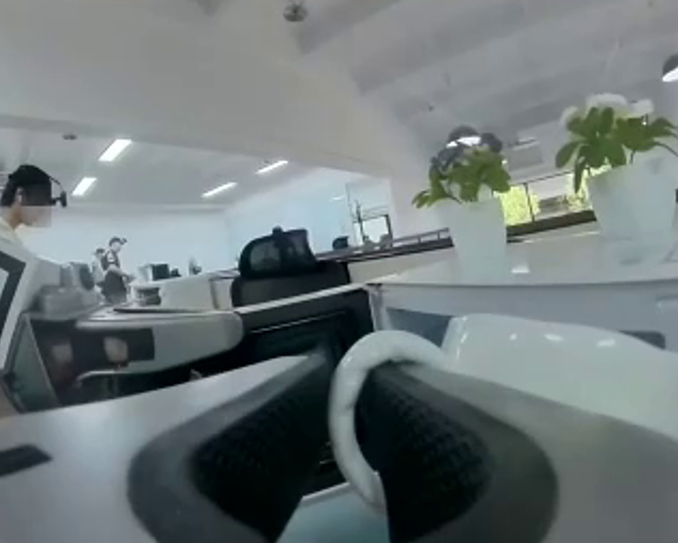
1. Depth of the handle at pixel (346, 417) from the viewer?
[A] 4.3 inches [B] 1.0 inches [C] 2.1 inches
[A]
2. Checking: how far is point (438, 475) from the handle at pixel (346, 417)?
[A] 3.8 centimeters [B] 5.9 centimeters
[A]
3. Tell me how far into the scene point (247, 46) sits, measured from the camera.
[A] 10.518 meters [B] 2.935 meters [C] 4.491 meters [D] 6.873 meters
[B]
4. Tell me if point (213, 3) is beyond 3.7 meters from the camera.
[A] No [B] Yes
[A]
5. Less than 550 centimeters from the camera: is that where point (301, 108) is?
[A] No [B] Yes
[B]
